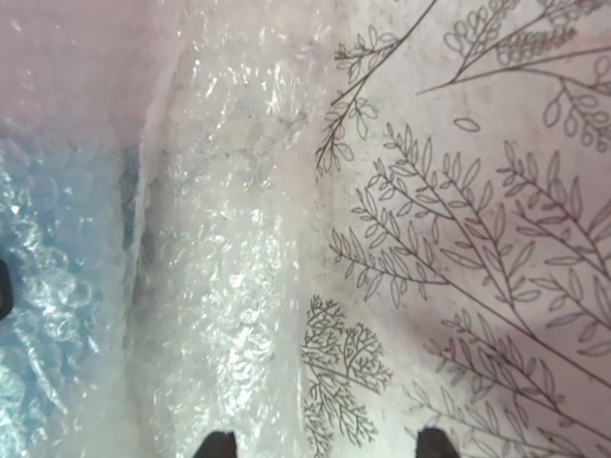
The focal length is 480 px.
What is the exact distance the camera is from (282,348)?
142mm

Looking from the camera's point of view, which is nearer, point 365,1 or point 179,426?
point 365,1

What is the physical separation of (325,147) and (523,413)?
0.247 feet

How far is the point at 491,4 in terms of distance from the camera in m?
0.10

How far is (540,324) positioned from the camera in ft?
0.33

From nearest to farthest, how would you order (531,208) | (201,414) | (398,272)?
(531,208) → (398,272) → (201,414)

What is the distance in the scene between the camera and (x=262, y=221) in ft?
0.45

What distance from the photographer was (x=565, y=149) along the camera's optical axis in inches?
3.66

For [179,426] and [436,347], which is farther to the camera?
[179,426]

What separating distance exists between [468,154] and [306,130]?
45 millimetres

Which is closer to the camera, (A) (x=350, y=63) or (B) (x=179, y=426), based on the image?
(A) (x=350, y=63)

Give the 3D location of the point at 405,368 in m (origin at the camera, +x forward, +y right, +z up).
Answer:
(0.121, 0.025, -0.032)

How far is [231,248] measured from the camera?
141 millimetres

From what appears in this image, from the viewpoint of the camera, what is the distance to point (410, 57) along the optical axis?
0.11m

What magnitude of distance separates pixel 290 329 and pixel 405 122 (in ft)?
0.21

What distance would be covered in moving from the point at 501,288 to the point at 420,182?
0.03 metres

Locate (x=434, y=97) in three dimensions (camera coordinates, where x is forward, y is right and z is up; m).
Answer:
(0.107, 0.030, 0.029)

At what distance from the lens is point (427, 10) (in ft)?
0.34

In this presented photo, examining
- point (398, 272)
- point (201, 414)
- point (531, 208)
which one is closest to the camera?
point (531, 208)

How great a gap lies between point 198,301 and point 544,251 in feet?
0.32

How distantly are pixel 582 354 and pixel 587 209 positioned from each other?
1.09 inches

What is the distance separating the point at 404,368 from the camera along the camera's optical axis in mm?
122

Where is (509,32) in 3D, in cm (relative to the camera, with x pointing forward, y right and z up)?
(9.6, 4.3, 3.9)
